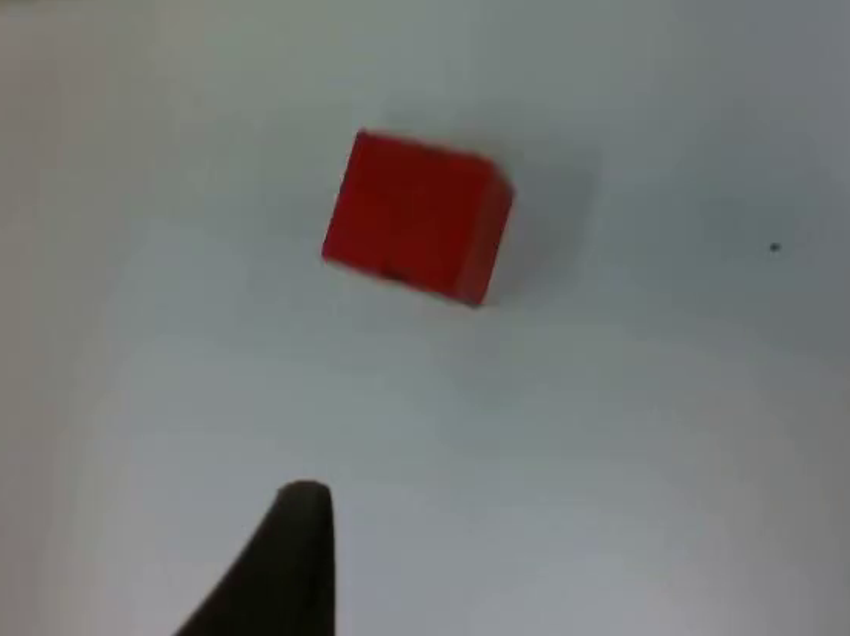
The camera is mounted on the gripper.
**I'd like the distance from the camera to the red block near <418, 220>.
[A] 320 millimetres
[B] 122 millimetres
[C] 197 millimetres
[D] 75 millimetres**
[A] 320 millimetres

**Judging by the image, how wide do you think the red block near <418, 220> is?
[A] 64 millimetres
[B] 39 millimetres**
[A] 64 millimetres

